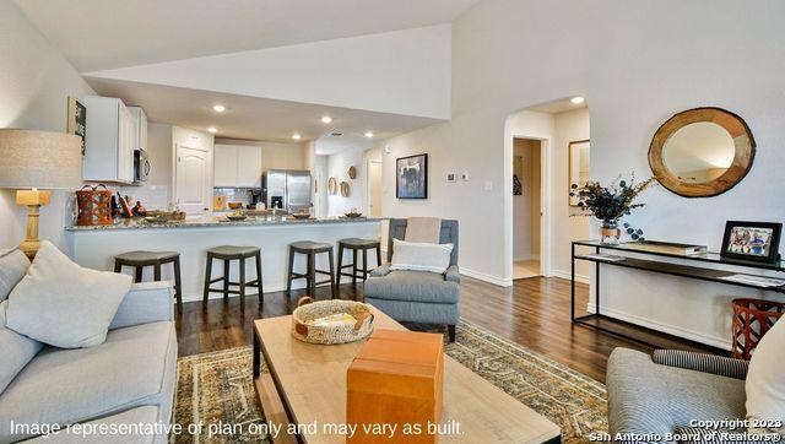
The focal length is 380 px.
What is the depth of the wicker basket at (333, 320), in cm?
184.7
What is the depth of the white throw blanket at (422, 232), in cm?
340.2
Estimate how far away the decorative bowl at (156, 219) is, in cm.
388.7
